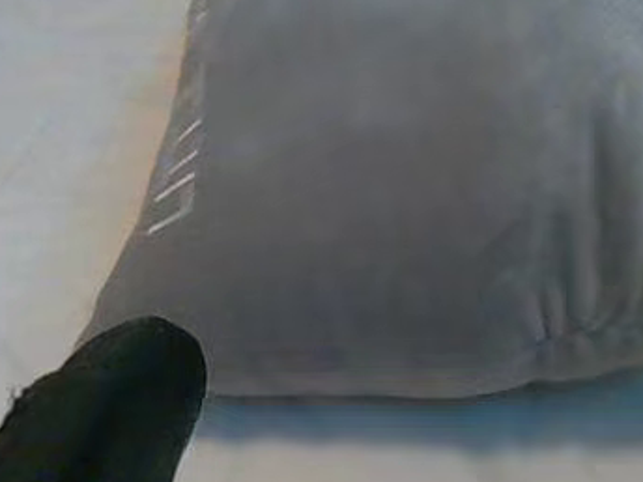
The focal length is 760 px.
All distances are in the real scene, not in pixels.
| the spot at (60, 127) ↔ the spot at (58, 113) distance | 17 mm |
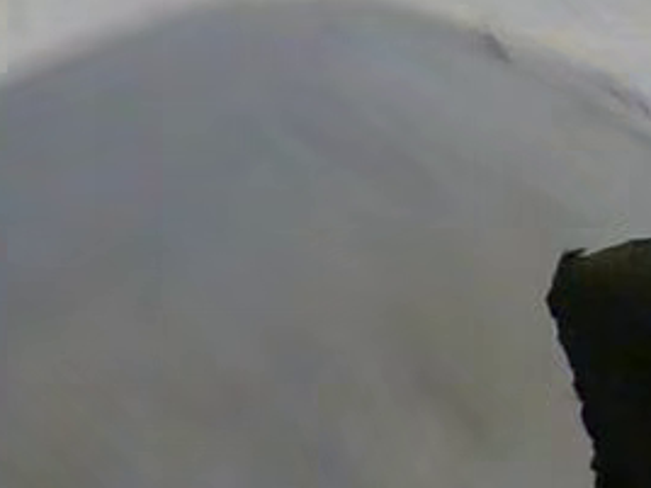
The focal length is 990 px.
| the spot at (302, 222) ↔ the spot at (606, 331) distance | 126 mm |
